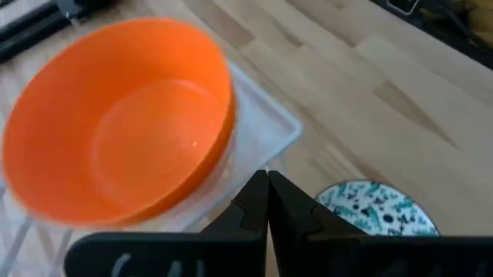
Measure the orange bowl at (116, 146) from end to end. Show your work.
Actual size ≈ 11.5 cm
Opposite edges: (9, 182), (227, 73)
Size in pixels = √((227 - 9)² + (182 - 73)²) = 244 px
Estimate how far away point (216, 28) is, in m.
0.438
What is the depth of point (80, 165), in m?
0.152
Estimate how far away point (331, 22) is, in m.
0.405
